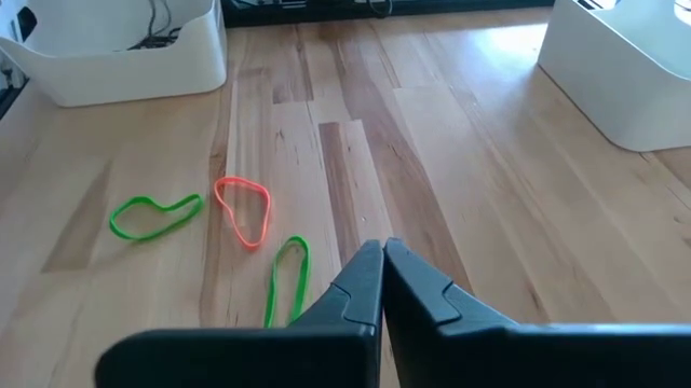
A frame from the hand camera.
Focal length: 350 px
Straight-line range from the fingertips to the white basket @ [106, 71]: 36.5 centimeters.
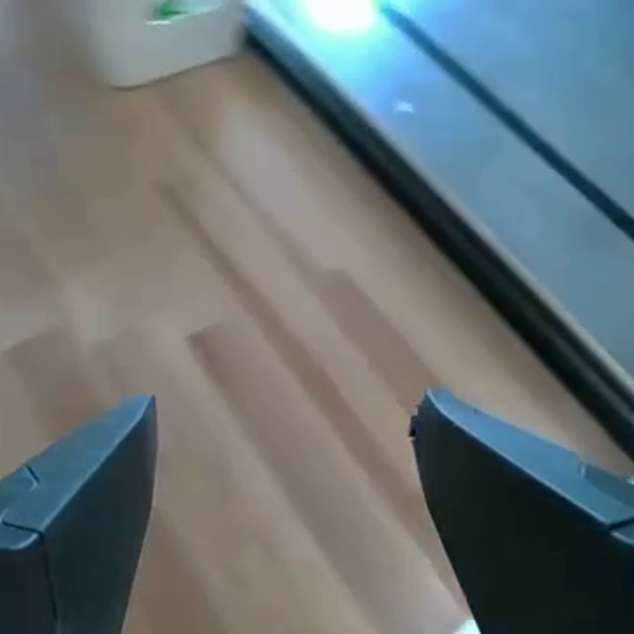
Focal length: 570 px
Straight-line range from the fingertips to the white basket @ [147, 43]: 36.7 centimeters.
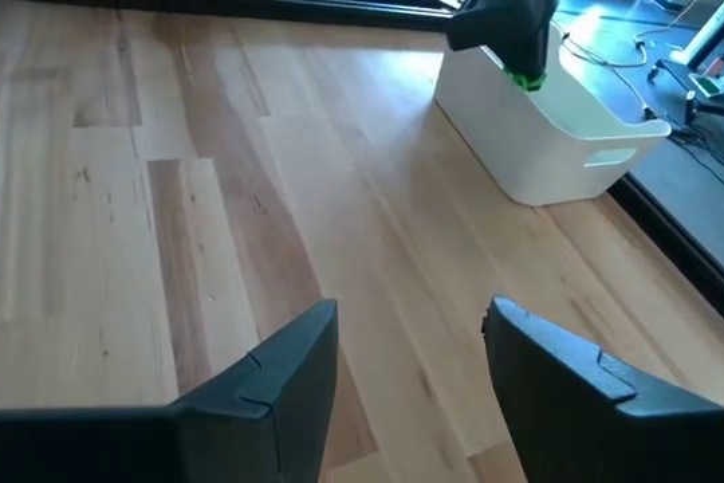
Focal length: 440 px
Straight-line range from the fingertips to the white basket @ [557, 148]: 26.6 centimeters.
